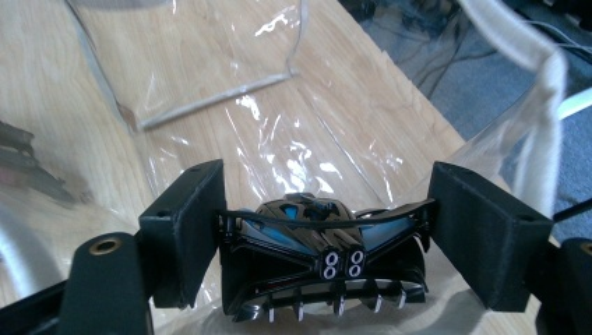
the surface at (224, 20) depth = 430 millimetres
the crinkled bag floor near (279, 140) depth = 333 millimetres
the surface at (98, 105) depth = 340 millimetres
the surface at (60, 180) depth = 291 millimetres
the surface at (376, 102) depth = 371 millimetres
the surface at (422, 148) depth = 342 millimetres
